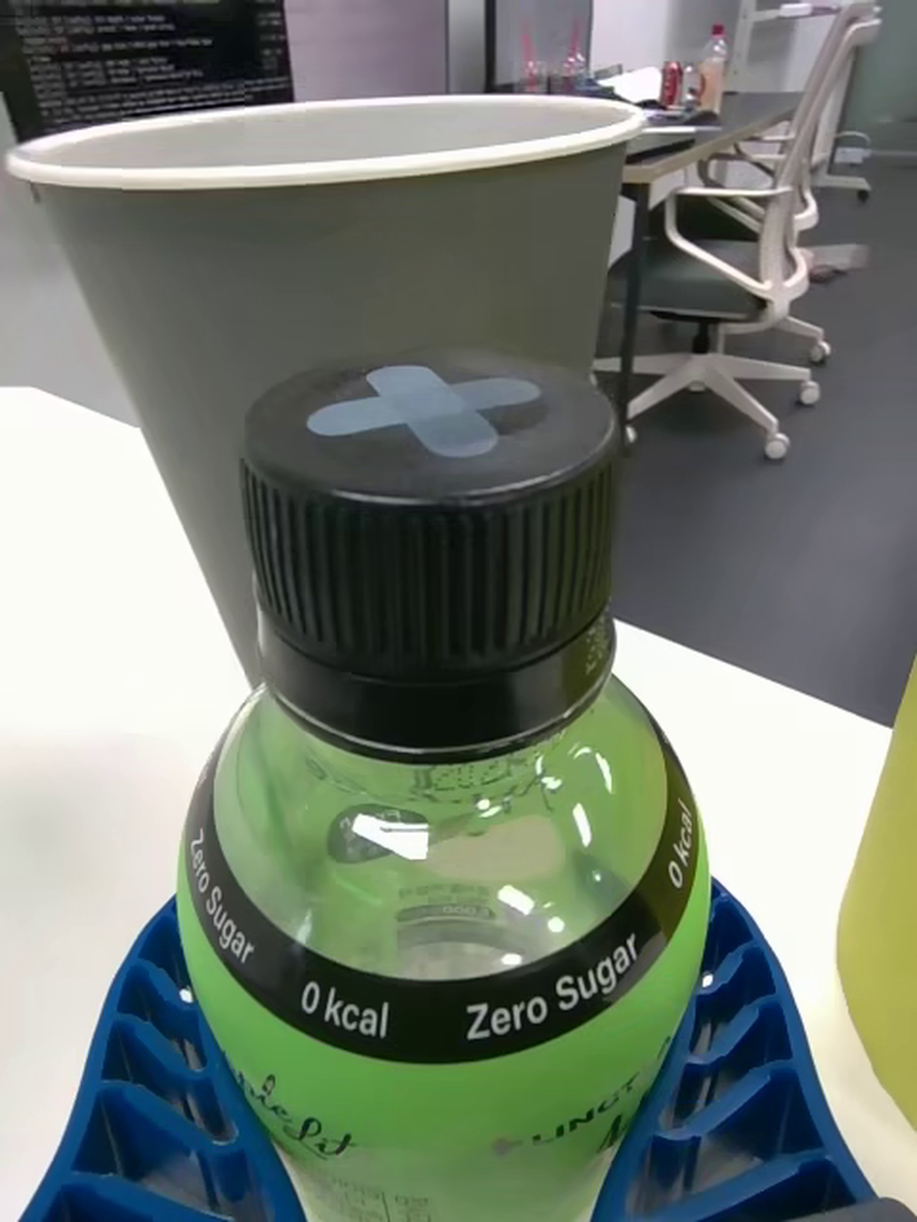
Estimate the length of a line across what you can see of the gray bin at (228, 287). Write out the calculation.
True span ~ 17.1 cm
Opposite edges: (137, 411), (618, 182)
Span in the image = sqrt((618 - 137)**2 + (411 - 182)**2) = 533 px
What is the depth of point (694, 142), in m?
1.654
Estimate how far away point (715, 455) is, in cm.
208.5
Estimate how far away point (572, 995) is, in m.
0.077
